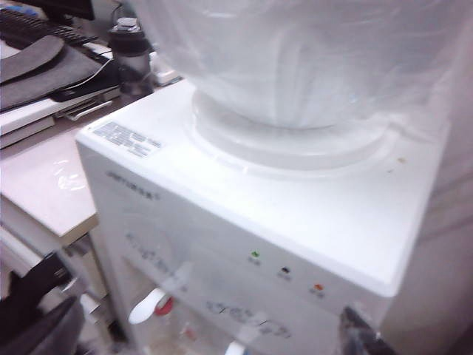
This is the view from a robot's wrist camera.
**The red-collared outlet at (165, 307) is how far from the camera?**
Maybe 37.8 cm.

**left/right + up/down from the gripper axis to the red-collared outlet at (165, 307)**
The in-plane displacement from the gripper axis to the red-collared outlet at (165, 307) amounts to 7.9 cm to the left and 24.1 cm down.

